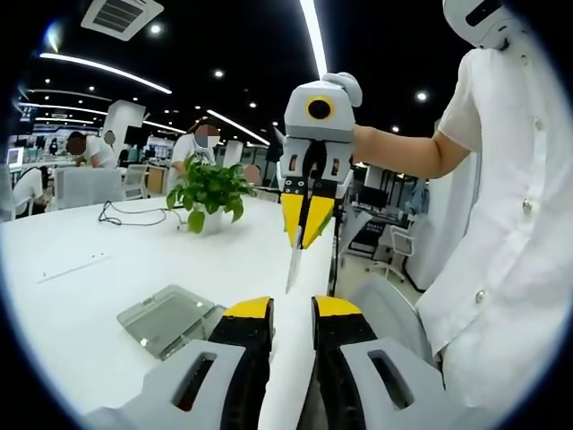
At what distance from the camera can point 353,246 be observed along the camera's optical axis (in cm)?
301.6

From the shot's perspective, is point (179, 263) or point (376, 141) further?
point (179, 263)

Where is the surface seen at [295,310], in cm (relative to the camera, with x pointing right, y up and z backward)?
(0.9, -22.1, -39.4)

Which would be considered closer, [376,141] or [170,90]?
[376,141]

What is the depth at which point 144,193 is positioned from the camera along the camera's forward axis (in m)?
2.28

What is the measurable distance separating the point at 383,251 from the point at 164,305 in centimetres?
312.3

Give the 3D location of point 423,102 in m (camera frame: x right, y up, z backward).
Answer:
(2.347, 1.965, -2.272)

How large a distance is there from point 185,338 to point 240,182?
1.954 feet

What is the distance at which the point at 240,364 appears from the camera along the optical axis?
0.160ft

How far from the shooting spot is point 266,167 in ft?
16.53

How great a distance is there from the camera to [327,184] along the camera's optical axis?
6.81 inches

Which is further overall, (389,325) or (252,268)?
(252,268)

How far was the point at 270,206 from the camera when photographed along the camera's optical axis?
169.1 centimetres

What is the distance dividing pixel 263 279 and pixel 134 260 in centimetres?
37.9

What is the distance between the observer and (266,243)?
30.88 inches

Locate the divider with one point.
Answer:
(295, 263)

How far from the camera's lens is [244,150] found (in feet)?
16.99

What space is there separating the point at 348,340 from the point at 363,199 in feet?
11.55
